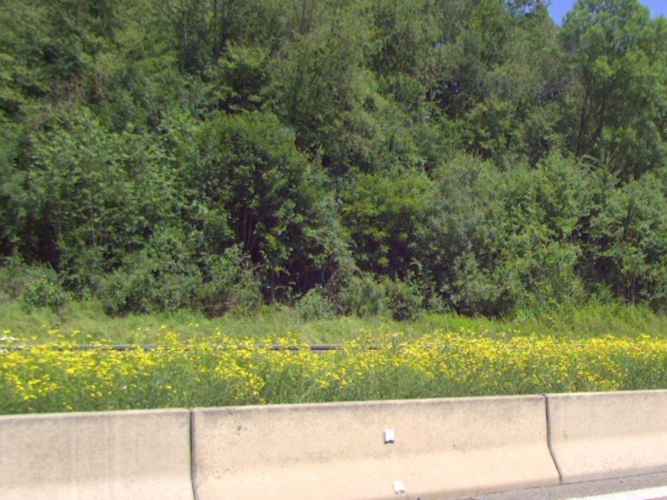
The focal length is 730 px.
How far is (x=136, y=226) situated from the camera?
113ft

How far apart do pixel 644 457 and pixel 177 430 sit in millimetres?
4886

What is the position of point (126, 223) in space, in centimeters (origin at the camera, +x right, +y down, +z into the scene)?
(-913, -107, 3375)

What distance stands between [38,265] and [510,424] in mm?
27549

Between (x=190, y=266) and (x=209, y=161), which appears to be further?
(x=209, y=161)

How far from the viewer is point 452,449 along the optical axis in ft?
21.2

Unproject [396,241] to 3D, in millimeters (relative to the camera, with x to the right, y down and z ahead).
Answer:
(3534, -444, 41390)

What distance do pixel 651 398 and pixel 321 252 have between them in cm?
2973

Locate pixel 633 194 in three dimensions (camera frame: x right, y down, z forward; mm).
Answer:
(18463, -3307, 44291)

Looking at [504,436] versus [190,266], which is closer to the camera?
[504,436]

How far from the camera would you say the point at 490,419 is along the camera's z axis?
21.9ft

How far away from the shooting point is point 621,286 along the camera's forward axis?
50.4 metres

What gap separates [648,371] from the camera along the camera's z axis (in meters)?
8.52

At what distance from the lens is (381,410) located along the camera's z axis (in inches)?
244

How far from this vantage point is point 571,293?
3981cm

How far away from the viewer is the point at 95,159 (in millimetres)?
33074

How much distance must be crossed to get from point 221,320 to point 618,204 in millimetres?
25609

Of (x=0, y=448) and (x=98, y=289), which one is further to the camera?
(x=98, y=289)

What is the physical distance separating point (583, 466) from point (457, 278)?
31.1m

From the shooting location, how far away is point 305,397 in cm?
607

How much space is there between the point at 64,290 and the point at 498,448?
27577 millimetres

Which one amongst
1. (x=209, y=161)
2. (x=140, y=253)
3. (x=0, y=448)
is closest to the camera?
(x=0, y=448)

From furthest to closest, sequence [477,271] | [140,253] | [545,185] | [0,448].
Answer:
[545,185] → [477,271] → [140,253] → [0,448]
